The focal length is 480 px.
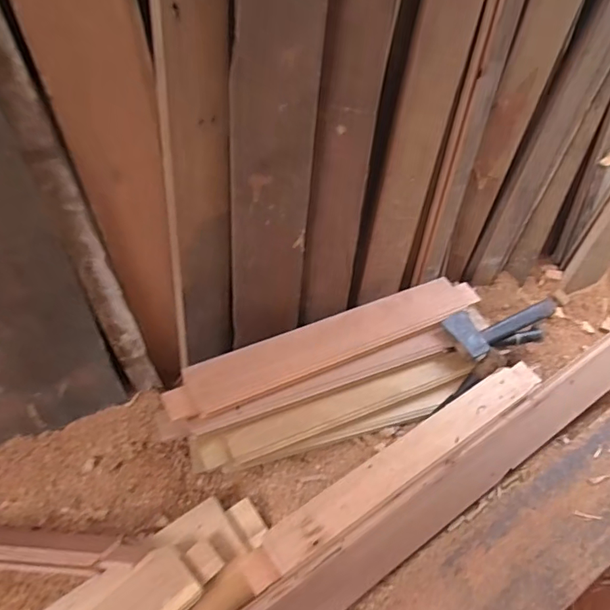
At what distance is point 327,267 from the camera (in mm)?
985

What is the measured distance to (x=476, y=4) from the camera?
33.09 inches

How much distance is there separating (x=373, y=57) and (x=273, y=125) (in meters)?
0.194

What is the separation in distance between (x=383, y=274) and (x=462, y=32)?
1.527ft

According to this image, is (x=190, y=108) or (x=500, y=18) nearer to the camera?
(x=190, y=108)

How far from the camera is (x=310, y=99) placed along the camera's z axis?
78.6 centimetres

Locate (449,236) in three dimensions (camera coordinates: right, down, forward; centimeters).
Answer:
(35.0, -16.0, 114.9)

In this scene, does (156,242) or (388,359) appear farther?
(388,359)

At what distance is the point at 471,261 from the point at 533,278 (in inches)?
11.55

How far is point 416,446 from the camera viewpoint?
89.5 centimetres

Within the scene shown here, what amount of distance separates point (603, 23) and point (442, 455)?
3.045ft

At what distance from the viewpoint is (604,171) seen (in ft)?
4.052

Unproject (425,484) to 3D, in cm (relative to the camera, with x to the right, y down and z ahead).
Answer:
(21.7, 32.3, 81.7)

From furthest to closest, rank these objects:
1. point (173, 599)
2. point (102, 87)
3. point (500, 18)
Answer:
1. point (500, 18)
2. point (173, 599)
3. point (102, 87)

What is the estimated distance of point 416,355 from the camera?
99.5 centimetres

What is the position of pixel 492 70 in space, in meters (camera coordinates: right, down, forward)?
(0.353, -0.432, 0.917)

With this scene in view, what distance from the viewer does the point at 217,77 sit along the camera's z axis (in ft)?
2.506

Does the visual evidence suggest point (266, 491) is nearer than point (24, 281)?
No

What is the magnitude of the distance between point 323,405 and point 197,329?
11.13 inches

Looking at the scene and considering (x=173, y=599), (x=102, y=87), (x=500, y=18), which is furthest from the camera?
(x=500, y=18)

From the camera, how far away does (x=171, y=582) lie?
78.6 cm

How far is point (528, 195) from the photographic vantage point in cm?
119.1

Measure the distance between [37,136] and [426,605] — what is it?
2.786 ft
